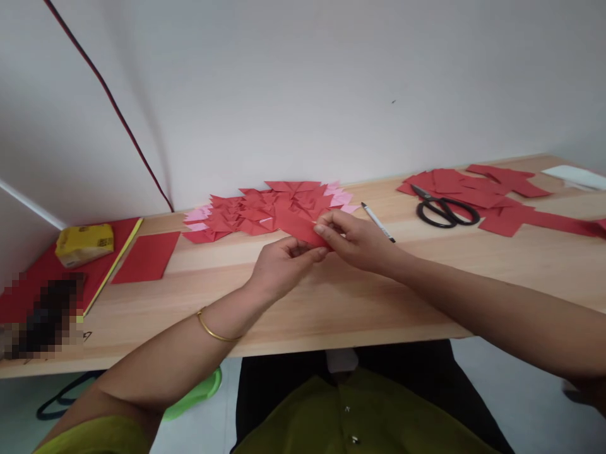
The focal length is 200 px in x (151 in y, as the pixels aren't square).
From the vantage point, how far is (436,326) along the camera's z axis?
27.5 cm

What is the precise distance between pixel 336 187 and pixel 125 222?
0.539 metres

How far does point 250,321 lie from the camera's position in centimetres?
23.4

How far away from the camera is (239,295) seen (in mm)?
233

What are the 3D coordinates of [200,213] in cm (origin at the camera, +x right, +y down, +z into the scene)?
(-24.0, -4.1, 43.7)

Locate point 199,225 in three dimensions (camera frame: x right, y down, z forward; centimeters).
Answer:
(-22.8, -0.3, 41.1)

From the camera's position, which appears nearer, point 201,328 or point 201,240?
point 201,328

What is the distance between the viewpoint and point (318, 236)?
0.279 meters

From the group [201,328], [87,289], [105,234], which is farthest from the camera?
[105,234]

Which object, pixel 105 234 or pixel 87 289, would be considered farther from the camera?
pixel 105 234

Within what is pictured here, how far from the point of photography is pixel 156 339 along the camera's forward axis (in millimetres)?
205

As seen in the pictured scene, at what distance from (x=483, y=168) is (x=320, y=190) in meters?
0.354

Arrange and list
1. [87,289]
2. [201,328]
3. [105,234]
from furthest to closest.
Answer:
1. [105,234]
2. [87,289]
3. [201,328]

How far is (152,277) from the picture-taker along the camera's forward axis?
0.339 m

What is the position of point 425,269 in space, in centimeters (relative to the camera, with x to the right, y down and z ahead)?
(13.1, 6.1, 24.2)

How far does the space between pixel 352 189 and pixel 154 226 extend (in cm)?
47.7

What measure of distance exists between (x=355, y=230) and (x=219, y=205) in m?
0.320

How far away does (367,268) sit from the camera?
249 mm

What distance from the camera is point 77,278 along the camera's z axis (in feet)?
1.108

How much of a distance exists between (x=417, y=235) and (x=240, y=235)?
320mm

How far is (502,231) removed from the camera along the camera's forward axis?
373mm

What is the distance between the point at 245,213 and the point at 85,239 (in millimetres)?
364

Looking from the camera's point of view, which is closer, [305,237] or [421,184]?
[305,237]
